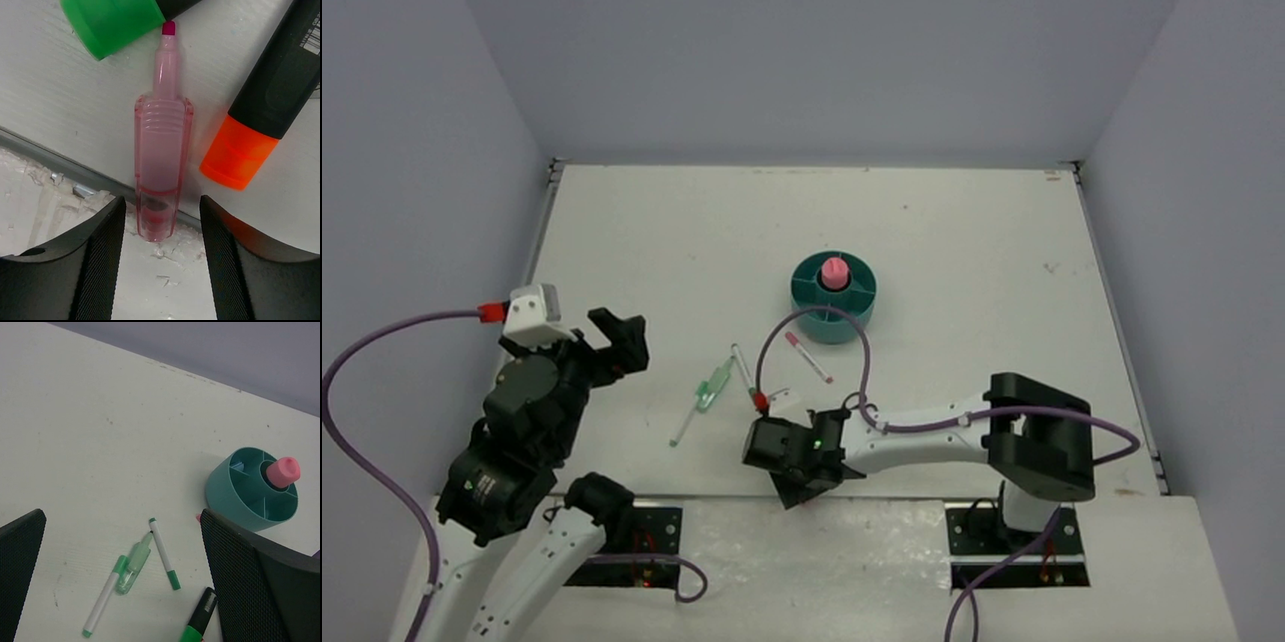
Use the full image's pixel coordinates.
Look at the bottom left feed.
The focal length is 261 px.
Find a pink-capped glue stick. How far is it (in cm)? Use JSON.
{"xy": [283, 471], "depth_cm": 40.1}
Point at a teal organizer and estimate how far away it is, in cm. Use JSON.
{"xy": [230, 494], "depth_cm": 43.5}
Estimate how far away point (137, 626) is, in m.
0.377
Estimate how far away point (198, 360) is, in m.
0.697
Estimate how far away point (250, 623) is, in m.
0.090
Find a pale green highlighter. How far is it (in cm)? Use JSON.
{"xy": [136, 566], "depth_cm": 40.5}
